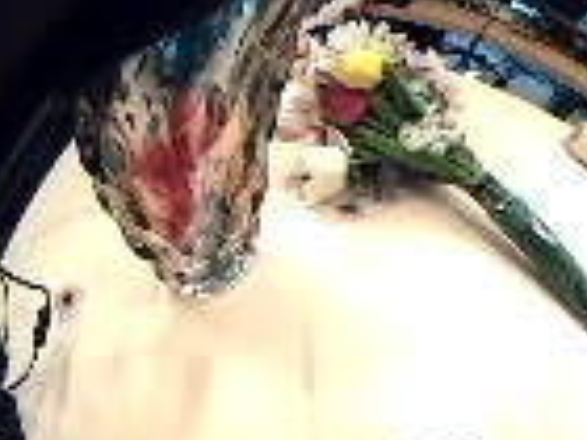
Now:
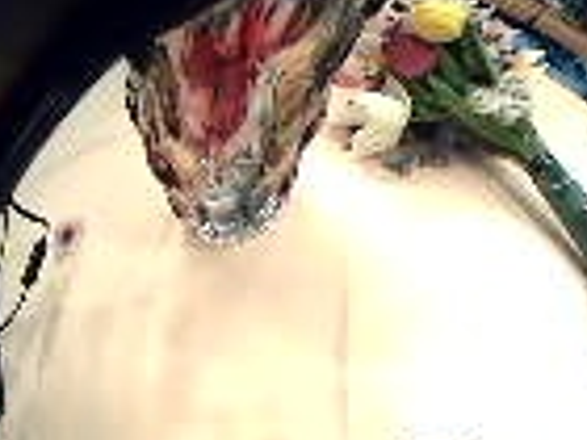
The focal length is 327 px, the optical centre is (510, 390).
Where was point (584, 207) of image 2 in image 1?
[530, 221]
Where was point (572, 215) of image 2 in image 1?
[517, 231]
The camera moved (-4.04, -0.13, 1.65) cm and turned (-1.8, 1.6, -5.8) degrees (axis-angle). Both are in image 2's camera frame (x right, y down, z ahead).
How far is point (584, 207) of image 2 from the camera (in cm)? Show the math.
Match in image 1: (530, 221)
Lens distortion: too large to triangulate
Depth by eye ≈ 27.3 cm
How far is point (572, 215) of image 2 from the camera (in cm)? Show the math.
Match in image 1: (517, 231)
Lens distortion: too large to triangulate
Depth by eye ≈ 27.7 cm
